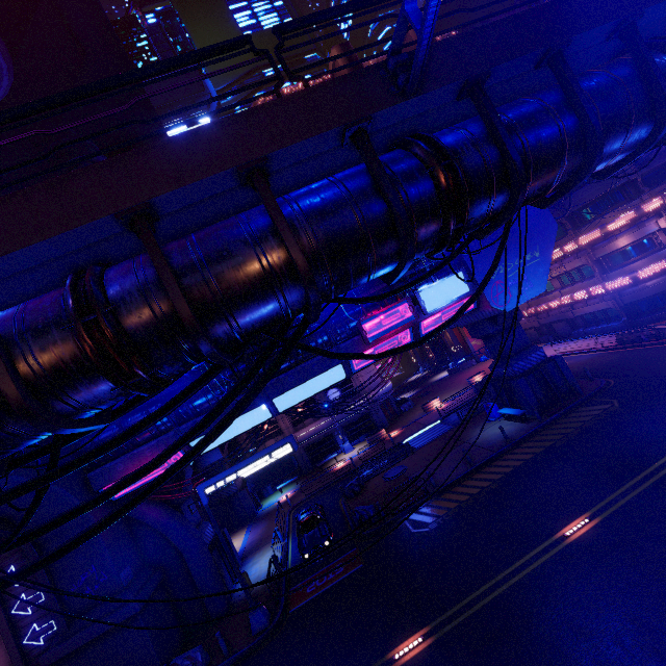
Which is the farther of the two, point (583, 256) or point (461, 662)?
point (583, 256)

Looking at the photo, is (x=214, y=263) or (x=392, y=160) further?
(x=392, y=160)

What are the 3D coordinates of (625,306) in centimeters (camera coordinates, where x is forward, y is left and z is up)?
(3006, -2645, 240)

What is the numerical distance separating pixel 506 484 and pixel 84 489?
71.0 ft

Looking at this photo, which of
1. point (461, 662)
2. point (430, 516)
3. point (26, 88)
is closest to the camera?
point (461, 662)

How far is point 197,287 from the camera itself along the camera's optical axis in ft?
13.5

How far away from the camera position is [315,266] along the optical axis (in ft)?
14.7

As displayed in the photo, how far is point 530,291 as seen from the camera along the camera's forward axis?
2153 centimetres

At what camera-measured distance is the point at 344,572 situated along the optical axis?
17031mm

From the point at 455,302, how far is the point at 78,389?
20430mm

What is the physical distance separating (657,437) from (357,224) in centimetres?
1883

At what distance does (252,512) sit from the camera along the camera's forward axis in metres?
32.3

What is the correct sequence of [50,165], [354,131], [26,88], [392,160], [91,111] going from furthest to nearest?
1. [91,111]
2. [26,88]
3. [50,165]
4. [392,160]
5. [354,131]

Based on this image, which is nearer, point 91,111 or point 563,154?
point 563,154

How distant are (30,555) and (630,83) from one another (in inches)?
1030

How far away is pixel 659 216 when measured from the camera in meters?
27.5

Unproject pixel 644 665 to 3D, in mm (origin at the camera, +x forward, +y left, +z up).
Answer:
(7836, -7334, -7824)

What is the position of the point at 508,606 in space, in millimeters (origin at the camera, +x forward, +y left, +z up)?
(10922, -5751, -8959)

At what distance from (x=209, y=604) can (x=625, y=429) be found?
939 inches

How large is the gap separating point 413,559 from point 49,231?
17858 mm

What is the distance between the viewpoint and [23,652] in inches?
602

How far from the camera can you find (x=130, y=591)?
16.3 metres

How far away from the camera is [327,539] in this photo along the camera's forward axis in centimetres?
1956
